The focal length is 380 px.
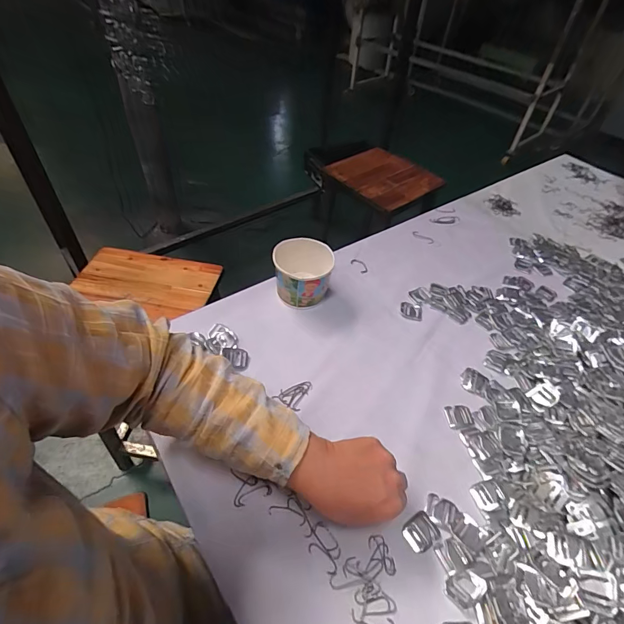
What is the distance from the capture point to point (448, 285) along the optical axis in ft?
2.148

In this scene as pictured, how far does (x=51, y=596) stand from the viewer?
20.3cm

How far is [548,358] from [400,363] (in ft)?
0.714

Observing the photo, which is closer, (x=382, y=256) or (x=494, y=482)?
(x=494, y=482)

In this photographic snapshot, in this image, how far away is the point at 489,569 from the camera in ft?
1.254

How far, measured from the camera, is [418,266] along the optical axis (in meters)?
0.691

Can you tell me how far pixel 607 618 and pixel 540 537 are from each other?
2.80 inches

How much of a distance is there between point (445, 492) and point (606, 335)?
0.351 metres

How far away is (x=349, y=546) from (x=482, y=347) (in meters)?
0.341

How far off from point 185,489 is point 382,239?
0.545 meters

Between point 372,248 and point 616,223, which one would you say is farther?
point 616,223

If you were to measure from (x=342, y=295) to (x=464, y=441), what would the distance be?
276 millimetres

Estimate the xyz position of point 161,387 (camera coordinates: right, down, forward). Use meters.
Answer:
(-0.134, 0.067, 0.341)

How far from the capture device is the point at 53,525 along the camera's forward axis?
212 millimetres

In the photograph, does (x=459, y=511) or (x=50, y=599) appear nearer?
(x=50, y=599)

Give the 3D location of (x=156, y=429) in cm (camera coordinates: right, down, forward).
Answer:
(-14.6, 11.0, 36.0)

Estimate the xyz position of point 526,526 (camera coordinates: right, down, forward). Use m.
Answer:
(0.222, 0.222, 0.397)

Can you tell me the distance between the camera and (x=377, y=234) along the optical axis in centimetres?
75.1

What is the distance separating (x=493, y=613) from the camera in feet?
1.148

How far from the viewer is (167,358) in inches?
13.67

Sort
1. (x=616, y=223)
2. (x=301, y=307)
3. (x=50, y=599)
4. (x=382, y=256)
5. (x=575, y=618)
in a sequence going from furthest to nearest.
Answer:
(x=616, y=223), (x=382, y=256), (x=301, y=307), (x=575, y=618), (x=50, y=599)

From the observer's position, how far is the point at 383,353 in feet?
1.804

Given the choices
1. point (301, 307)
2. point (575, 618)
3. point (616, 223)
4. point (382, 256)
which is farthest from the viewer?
point (616, 223)
